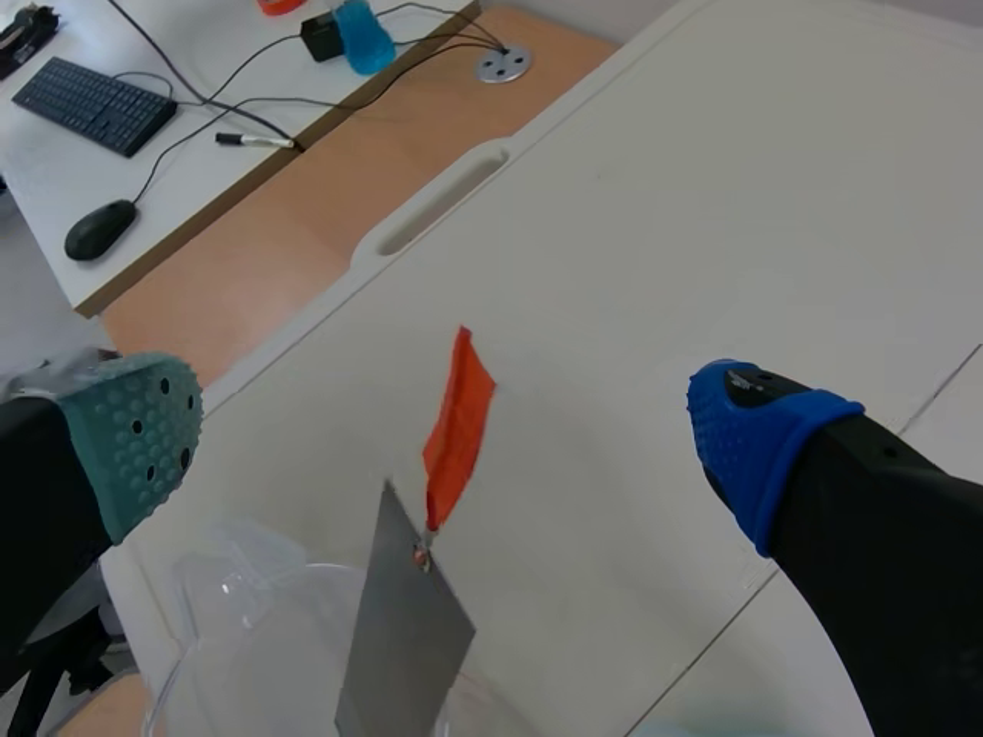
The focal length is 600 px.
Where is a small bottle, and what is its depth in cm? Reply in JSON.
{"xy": [370, 49], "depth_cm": 81.9}
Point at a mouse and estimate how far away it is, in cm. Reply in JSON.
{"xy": [100, 229], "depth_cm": 77.7}
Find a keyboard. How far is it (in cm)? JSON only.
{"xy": [97, 106], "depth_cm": 94.6}
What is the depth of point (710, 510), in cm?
24.9
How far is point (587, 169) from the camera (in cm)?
35.1
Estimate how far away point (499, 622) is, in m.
0.247
